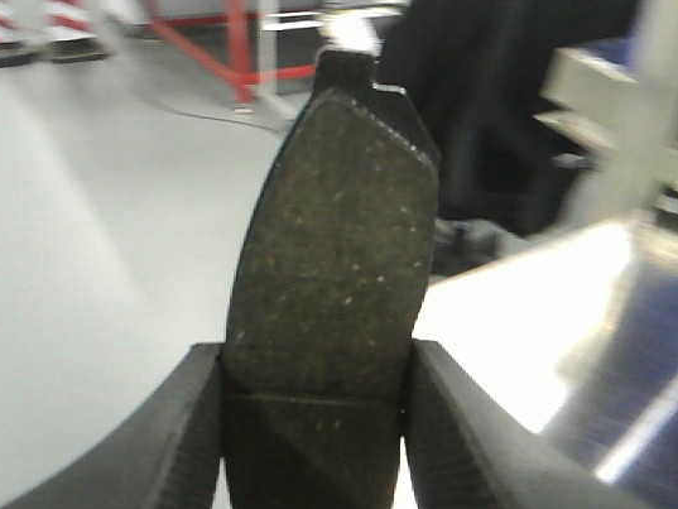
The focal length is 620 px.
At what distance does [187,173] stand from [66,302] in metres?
0.844

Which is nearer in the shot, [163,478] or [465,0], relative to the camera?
[163,478]

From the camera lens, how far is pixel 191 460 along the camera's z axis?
0.090 meters

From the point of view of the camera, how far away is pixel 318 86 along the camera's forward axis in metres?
0.112

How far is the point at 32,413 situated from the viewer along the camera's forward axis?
143.7 centimetres

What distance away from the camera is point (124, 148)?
260.3cm

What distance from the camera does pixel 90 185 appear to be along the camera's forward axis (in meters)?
2.335

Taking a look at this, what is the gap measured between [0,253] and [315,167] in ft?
6.943

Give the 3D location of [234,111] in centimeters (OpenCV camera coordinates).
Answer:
(-51.1, -69.7, 299.7)

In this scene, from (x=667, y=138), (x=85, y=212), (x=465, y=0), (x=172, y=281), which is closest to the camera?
(x=667, y=138)

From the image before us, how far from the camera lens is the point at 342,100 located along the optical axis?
0.110 metres

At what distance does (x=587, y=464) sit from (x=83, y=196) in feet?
7.206

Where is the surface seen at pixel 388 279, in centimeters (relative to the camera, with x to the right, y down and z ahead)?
(0.9, 0.5, 11.5)

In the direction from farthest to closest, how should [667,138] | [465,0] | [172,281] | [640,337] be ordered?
[172,281]
[465,0]
[667,138]
[640,337]

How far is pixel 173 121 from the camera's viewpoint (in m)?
2.865

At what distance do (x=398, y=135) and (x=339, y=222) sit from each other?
0.019m

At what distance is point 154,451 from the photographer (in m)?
0.079

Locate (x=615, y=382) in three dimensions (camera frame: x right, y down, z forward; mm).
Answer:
(190, 88, 443)

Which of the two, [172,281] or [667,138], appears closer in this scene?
[667,138]

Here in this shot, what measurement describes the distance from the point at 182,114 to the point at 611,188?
250.1 cm

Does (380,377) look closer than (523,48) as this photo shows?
Yes

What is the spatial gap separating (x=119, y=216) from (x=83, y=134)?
754mm

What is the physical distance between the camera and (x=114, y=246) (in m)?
2.004
